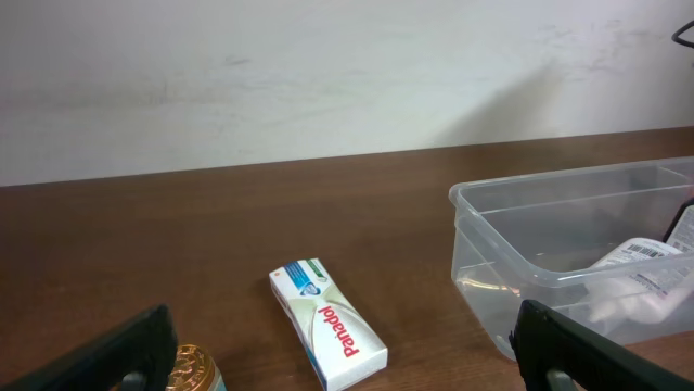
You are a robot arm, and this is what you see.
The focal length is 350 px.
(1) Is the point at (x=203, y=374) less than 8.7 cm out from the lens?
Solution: No
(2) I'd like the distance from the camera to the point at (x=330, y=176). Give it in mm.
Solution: Approximately 573 mm
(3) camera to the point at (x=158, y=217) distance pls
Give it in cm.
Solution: Approximately 47.3 cm
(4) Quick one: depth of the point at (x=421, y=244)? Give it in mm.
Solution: Approximately 412 mm
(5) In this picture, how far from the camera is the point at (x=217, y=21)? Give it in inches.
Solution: Approximately 20.1 in
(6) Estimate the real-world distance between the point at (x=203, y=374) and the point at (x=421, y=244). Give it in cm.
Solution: Approximately 26.8 cm
